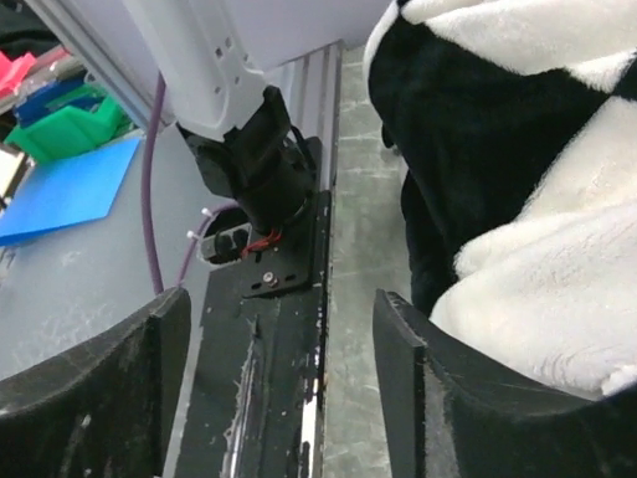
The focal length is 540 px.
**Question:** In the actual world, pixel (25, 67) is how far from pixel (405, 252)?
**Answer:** The 3D distance between pixel (25, 67) and pixel (405, 252) comes to 1260 mm.

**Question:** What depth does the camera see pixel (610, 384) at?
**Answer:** From where the picture was taken, pixel (610, 384) is about 149 mm away.

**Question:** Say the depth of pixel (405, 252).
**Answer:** Seen from the camera, pixel (405, 252) lies at a depth of 448 mm.

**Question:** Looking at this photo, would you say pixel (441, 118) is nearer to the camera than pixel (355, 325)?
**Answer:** Yes

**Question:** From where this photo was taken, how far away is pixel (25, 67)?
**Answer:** From where the picture was taken, pixel (25, 67) is about 1313 mm away.

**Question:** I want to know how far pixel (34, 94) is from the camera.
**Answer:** Seen from the camera, pixel (34, 94) lies at a depth of 860 mm.

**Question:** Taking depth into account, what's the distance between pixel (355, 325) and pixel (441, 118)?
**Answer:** The segment joining pixel (355, 325) and pixel (441, 118) has a length of 210 mm.

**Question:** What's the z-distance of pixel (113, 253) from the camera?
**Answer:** Pixel (113, 253) has a depth from the camera of 656 mm.

